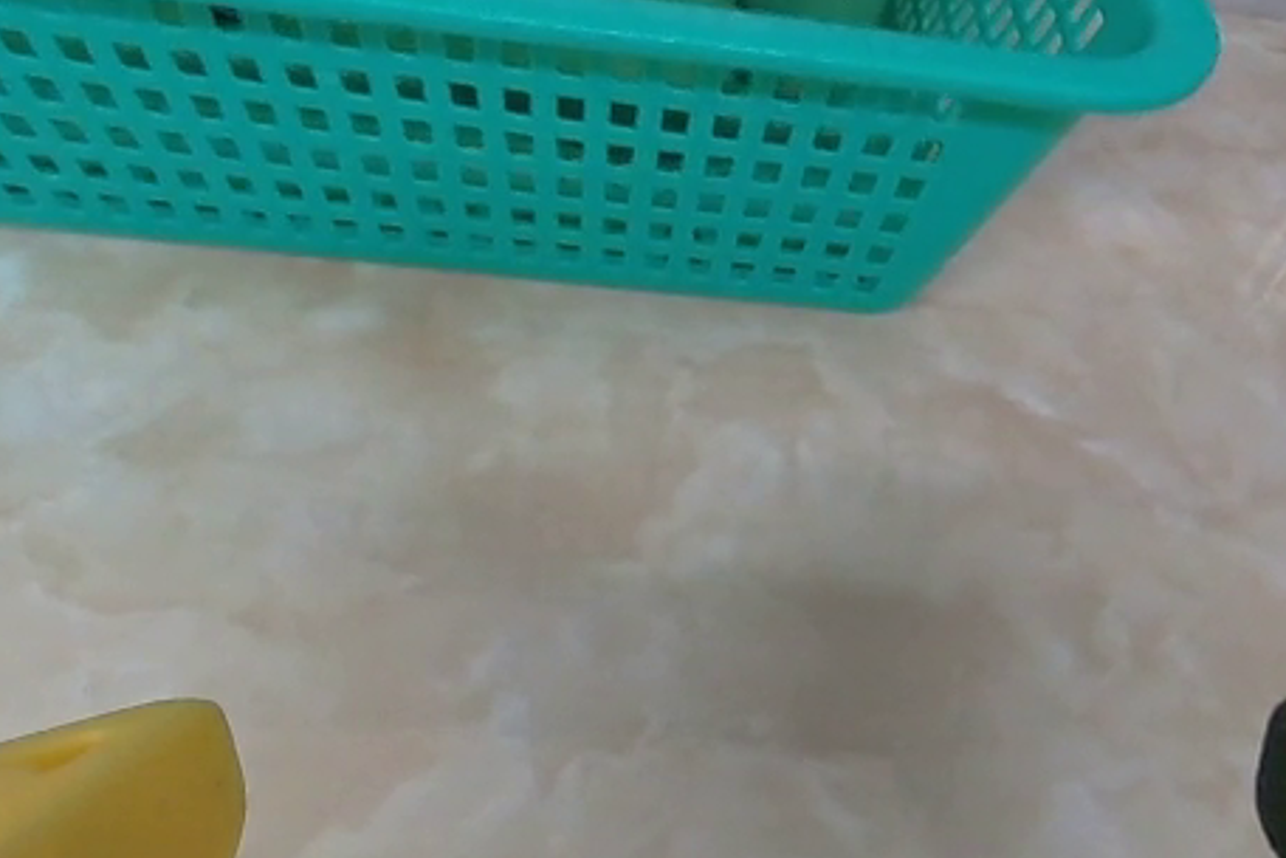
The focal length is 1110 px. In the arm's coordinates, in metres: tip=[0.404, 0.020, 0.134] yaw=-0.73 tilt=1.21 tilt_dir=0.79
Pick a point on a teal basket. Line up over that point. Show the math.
Teal basket: at (565, 15)
Where the gripper would land: below the image
Gap right in the image ≈ -0.034 m
Gap up in the image ≈ 0.134 m
Image right, in the arm's axes = (cos(yaw), sin(yaw)) = (cos(-0.73), sin(-0.73)) = (0.745, -0.667)
Image up, in the arm's axes = (-sin(yaw), cos(yaw)) = (0.667, 0.745)
Move = gap right × image right + gap up × image up = -0.034 × (0.745, -0.667) + 0.134 × (0.667, 0.745) = (0.064, 0.123) m
Goal = tip + move = (0.404, 0.020) + (0.064, 0.123) = (0.468, 0.143) m
Length of the move = √(0.064² + 0.123²) = 0.139 m
Already lined up (within 0.02 m)? 0.139 ≥ 0.02, so no
